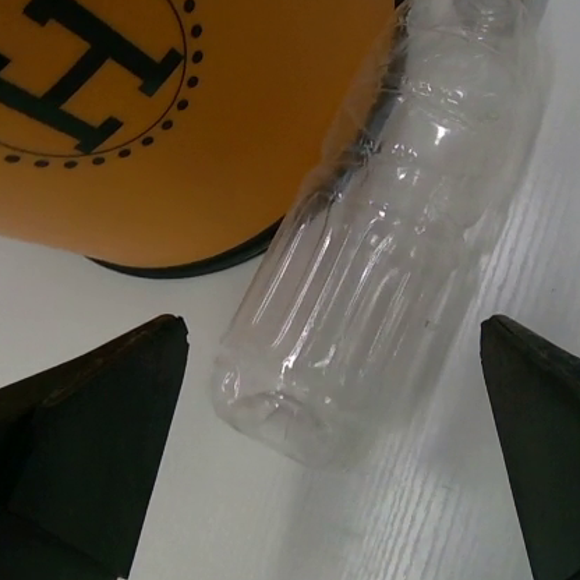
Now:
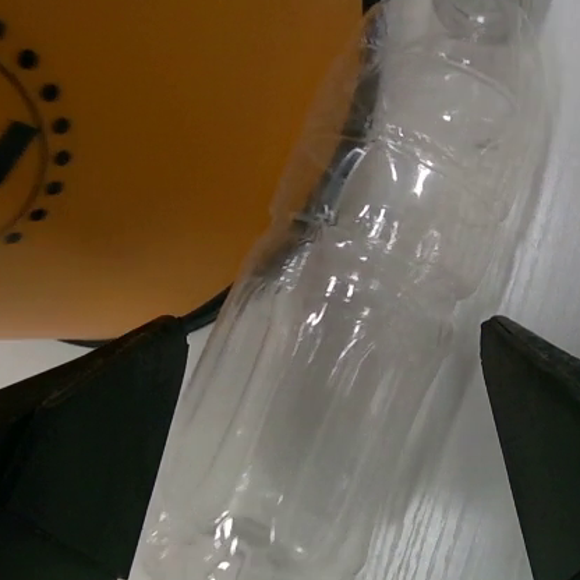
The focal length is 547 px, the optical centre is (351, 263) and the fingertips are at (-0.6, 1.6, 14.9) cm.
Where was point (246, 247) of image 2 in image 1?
[299, 181]
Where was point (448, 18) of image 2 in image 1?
[464, 12]
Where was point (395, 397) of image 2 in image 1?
[407, 309]
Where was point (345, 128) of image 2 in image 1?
[384, 84]
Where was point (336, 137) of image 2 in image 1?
[377, 90]
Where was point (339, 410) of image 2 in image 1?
[364, 313]
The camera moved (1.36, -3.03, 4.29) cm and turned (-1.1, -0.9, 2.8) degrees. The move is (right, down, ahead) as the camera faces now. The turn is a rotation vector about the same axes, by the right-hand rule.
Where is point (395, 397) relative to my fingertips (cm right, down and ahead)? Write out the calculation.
Same point in image 1: (407, 309)
Lens distortion: small
Without the rotation = (407, 309) rotated by (1.1, 0.9, -2.8) degrees = (418, 296)
Shift in y = 296 − 397 = -101 px
Pixels from centre = 296 − 263 = 33 px
Depth = (focal length × move down − pixels from centre × move ahead) ÷ shift = (547 × (-3.03) − 33 × 4.29) ÷ (-101) = (-1657.41 − 141.57) ÷ (-101) = -1798.98 ÷ (-101) = 17.8 cm
Right of the camera = (x − centre x) × depth ÷ focal length = (395 − 351) × 17.8 ÷ 547 = 1.4 cm
Down from the camera = (y − centre y) × depth ÷ focal length = (397 − 263) × 17.8 ÷ 547 = 4.4 cm
Offset = (right, down, depth) − fingertips = (1.4, 4.4, 17.8) − (-0.6, 1.6, 14.9) = (2.0, 2.8, 2.9) cm
Between the fingers? no
